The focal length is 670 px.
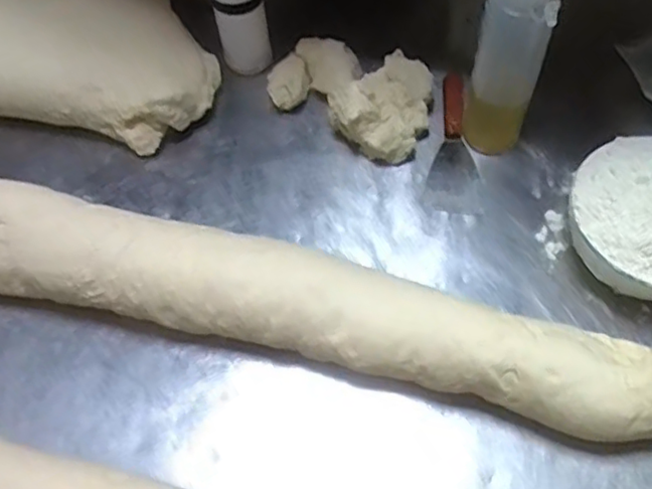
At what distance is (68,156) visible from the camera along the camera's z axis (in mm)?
845

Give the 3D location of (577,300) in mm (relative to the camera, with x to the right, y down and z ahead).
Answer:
(279, 62, 722)

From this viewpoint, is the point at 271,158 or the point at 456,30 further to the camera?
the point at 456,30

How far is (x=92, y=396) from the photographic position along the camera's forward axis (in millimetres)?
706

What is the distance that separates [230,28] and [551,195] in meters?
0.455

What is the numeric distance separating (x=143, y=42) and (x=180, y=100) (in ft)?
0.558

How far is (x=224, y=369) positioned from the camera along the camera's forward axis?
702 millimetres

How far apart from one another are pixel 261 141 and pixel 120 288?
283 millimetres

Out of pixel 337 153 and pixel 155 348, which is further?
pixel 337 153

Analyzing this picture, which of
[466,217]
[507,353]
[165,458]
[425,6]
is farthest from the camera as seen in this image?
[425,6]

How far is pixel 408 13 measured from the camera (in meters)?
0.980

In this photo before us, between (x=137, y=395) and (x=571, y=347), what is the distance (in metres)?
0.435

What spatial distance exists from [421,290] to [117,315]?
32.0 centimetres

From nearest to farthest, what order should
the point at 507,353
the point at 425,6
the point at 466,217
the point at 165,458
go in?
the point at 507,353, the point at 165,458, the point at 466,217, the point at 425,6

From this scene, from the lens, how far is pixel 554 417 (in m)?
0.610

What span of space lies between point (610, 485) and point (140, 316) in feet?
1.628

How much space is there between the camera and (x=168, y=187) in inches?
33.54

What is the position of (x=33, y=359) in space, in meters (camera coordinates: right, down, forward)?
(-0.303, 0.120, 0.726)

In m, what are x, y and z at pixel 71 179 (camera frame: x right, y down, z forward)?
(-0.307, -0.079, 0.847)

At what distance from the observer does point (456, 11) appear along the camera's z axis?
39.59 inches

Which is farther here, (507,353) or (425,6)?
(425,6)

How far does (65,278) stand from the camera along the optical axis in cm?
68.3

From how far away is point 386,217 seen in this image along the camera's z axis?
2.638 ft
